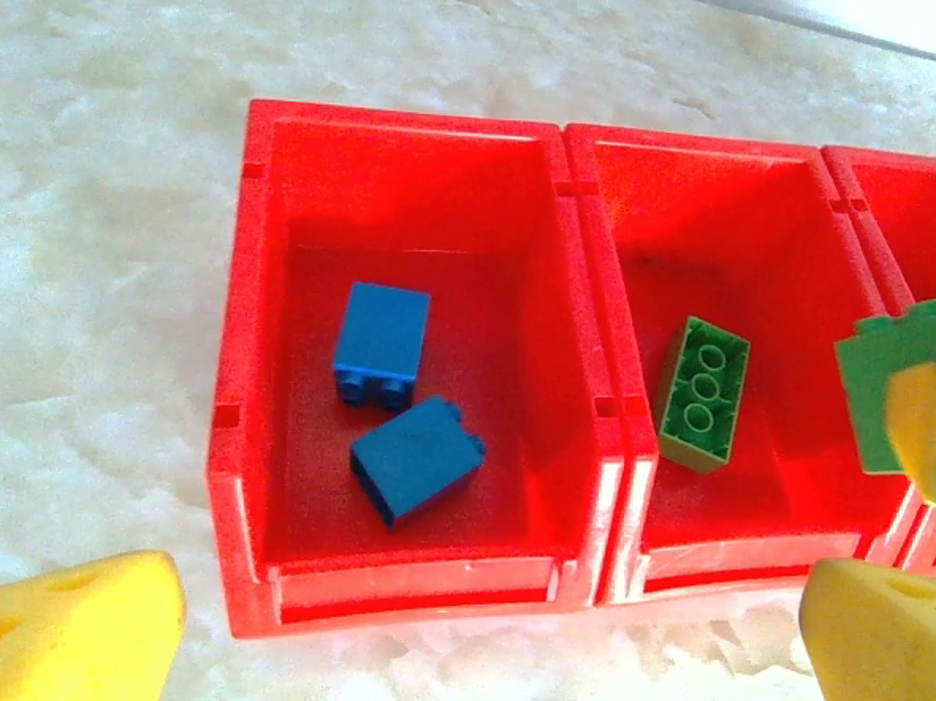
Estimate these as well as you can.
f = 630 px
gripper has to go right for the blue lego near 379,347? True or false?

false

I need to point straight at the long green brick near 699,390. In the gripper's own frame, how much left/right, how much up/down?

right: 3.7 in and down: 2.5 in

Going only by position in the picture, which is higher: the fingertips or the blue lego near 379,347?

the blue lego near 379,347

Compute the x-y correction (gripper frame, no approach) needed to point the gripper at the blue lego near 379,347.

left: 1.7 in and down: 1.2 in

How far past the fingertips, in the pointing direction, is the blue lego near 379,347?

about 5.9 in

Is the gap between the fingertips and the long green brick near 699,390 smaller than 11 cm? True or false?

false

